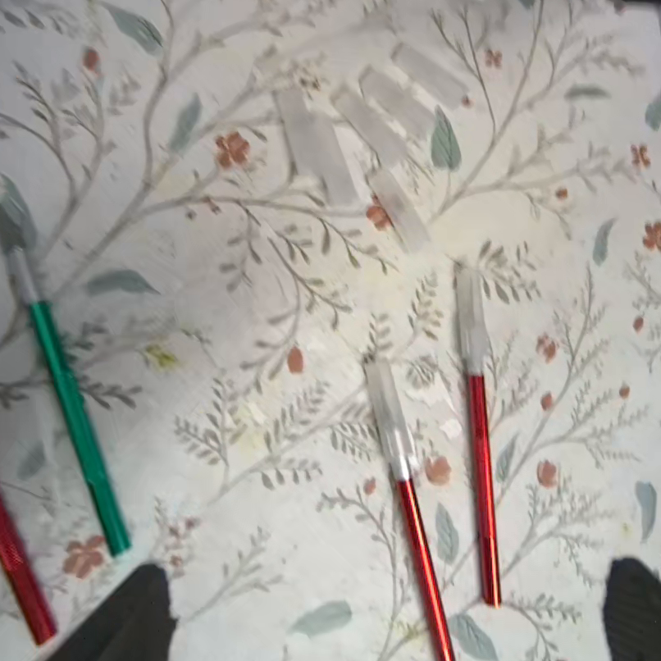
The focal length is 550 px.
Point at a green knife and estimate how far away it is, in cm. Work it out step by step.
Position in the image: (9, 211)
Edge pixels: (2, 198), (116, 554)
Apparent size = √((116 − 2)² + (554 − 198)²) = 374 px
Physical size ≈ 13.6 cm
Distance = focal length × physical size ÷ apparent size = 550 × 13.6 ÷ 374 = 20.0 cm
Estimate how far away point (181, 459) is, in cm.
21.9
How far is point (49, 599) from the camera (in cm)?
19.8
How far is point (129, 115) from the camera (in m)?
0.239
